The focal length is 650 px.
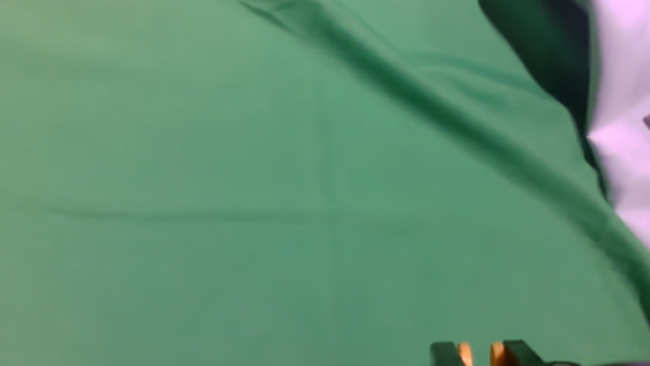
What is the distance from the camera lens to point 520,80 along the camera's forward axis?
38.4cm

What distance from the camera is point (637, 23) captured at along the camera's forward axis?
1.143 feet

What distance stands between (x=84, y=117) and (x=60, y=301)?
0.073m

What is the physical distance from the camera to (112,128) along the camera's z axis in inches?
10.84

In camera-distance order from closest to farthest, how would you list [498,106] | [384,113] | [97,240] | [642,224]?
[97,240] → [384,113] → [498,106] → [642,224]

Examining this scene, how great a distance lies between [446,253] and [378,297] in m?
0.047

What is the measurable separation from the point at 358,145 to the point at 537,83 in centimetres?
13.6

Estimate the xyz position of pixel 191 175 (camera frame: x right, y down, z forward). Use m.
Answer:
(-0.057, -0.003, 0.285)

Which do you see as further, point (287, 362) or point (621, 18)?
point (621, 18)

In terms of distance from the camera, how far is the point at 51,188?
26.0 cm

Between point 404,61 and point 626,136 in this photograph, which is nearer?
point 404,61

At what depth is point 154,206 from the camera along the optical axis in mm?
275

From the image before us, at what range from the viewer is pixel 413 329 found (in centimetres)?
31.6

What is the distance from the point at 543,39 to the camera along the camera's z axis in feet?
1.267

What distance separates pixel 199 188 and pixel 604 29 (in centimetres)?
22.4

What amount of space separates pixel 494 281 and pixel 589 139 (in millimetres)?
109

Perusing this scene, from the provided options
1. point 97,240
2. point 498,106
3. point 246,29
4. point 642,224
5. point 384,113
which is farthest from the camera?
point 642,224

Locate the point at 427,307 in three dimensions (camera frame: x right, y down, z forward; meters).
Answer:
(0.051, 0.062, 0.322)

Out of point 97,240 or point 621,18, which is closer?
point 97,240

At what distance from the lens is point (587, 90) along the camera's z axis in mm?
386

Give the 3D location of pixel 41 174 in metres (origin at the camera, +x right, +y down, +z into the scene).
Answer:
(-0.108, -0.003, 0.260)

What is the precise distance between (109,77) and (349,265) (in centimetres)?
13.2

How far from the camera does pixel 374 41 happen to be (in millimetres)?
323
